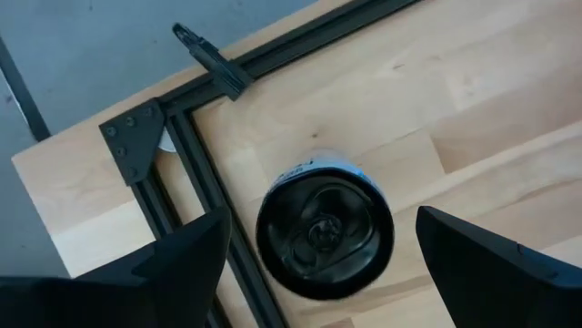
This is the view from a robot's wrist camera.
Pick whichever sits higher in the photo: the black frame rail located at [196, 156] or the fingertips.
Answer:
the black frame rail located at [196, 156]
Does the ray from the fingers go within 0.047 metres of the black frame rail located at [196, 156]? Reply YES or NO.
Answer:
NO
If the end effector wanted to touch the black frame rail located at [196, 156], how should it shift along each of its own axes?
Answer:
0.099 metres to the left, 0.027 metres down, 0.159 metres forward
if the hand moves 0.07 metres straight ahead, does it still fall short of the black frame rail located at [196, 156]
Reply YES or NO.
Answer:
YES
